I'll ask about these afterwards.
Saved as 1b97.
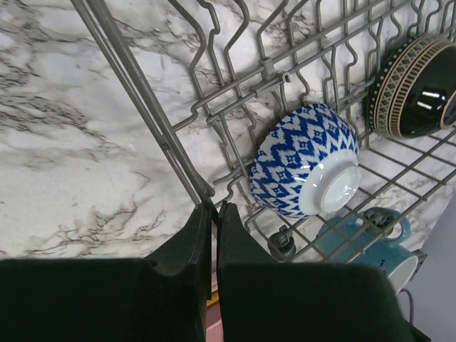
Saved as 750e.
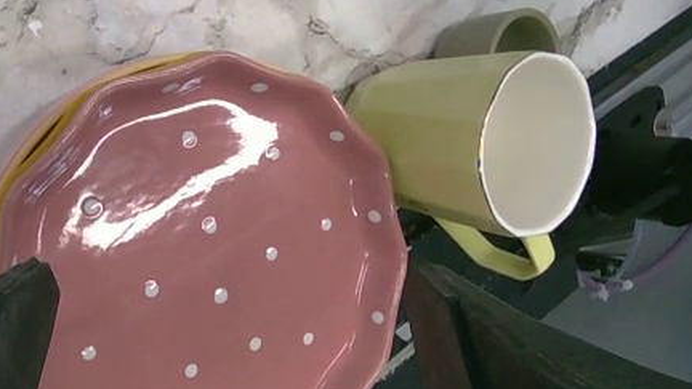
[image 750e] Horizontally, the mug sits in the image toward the right.
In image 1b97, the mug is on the right.
